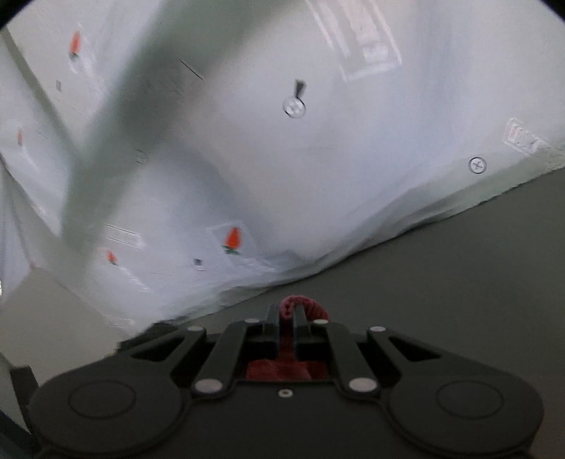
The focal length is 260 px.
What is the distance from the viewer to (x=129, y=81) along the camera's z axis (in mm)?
321

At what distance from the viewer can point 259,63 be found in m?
0.280

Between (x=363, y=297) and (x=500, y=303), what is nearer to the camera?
(x=500, y=303)

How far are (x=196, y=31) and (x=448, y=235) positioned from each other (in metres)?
0.458

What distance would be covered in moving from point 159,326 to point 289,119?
0.649 metres

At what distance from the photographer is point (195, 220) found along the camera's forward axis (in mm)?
477

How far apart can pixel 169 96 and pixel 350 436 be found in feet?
1.432

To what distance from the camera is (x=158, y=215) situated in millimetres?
493

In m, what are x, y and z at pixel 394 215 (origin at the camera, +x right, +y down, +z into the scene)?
(0.168, -0.048, 0.395)

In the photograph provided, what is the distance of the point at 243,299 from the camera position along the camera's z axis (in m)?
0.612

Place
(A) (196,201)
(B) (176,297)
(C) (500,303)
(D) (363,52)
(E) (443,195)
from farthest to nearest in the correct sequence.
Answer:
(B) (176,297) → (A) (196,201) → (E) (443,195) → (D) (363,52) → (C) (500,303)

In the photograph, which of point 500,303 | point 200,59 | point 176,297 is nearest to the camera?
point 500,303

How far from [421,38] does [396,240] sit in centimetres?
30.8

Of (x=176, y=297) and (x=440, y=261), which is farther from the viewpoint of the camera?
(x=176, y=297)

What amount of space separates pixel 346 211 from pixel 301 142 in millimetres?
130

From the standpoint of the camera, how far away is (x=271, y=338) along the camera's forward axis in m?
0.093

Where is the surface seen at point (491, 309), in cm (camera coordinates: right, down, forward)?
(21.8, 6.9, 21.8)

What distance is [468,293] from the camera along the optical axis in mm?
253

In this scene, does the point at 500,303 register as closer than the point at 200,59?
Yes

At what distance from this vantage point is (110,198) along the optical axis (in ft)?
1.647

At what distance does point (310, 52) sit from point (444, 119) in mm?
193

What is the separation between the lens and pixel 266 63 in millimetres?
279

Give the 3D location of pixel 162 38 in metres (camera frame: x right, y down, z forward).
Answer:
(-0.185, -0.305, 0.268)
